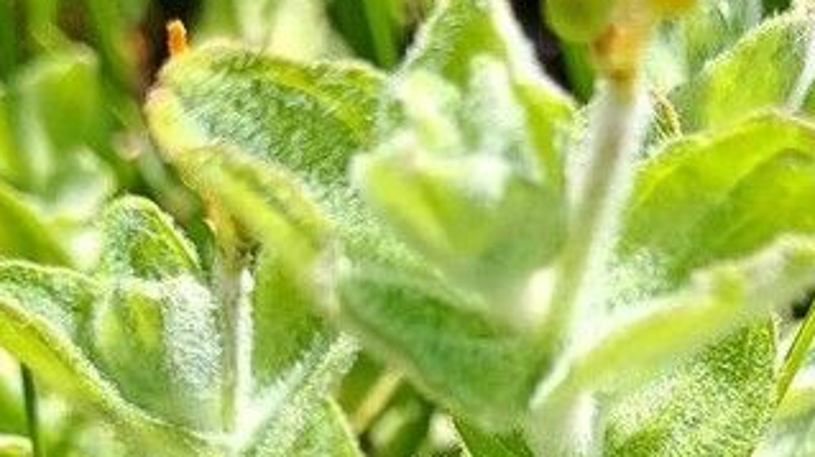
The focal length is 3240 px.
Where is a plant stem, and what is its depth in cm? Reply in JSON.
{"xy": [573, 292], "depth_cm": 14.9}
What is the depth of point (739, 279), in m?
0.142
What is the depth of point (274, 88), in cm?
15.8
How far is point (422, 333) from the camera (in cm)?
15.0
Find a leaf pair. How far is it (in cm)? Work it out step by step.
Location: (509, 238)
Endpoints: (157, 95), (765, 320)
Span in pixels = sqrt((765 - 157)**2 + (320 - 95)**2) = 648 px
Real span ~ 3.0 cm
Distance = focal length * real span / span in pixels = 3240 * 3.0 / 648 = 15.0 cm
